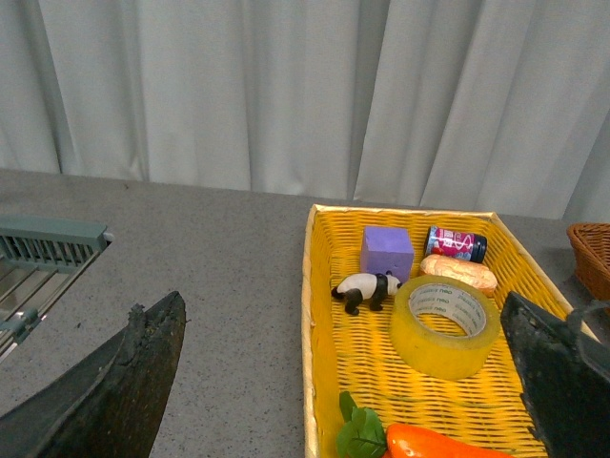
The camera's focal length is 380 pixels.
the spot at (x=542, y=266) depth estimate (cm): 58
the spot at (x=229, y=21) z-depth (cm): 58
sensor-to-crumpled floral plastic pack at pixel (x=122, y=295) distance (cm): Crumpled floral plastic pack not found.
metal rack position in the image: (x=38, y=259)
